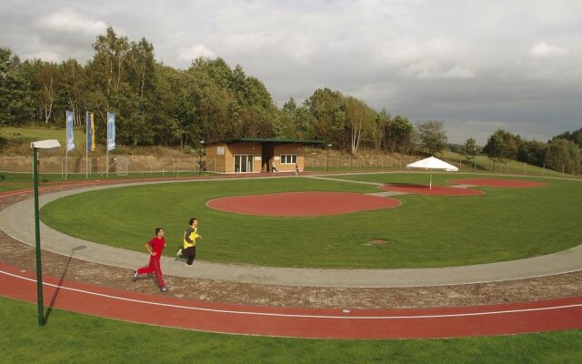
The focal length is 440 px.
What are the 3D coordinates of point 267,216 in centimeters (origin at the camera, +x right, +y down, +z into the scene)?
(-128, 189, 2419)

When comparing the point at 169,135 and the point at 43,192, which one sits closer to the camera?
the point at 43,192

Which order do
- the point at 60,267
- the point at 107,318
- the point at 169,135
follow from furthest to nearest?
the point at 169,135 → the point at 60,267 → the point at 107,318

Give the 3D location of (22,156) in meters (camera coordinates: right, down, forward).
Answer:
(-33.24, -3.09, 54.00)

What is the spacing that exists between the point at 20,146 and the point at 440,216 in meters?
55.2

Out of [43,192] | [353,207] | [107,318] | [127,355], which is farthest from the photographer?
[43,192]

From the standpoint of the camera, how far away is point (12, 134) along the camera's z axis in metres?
64.6

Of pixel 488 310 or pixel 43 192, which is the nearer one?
pixel 488 310

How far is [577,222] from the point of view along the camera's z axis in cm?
2370

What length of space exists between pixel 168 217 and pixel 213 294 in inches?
507

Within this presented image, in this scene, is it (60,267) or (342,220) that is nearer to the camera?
(60,267)

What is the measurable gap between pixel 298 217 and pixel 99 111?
5030cm

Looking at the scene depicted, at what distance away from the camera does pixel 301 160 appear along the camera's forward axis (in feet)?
219

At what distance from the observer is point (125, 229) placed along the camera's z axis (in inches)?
788

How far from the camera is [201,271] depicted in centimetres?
1384

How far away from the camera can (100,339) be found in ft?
28.9

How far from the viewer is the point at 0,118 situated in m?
55.8

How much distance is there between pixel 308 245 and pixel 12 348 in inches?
431

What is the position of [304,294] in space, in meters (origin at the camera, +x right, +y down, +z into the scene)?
(0.36, 3.05, 11.86)

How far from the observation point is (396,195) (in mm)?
35250

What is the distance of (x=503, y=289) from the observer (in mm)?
12344

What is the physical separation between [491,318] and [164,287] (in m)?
8.31

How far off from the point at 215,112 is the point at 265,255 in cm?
6003
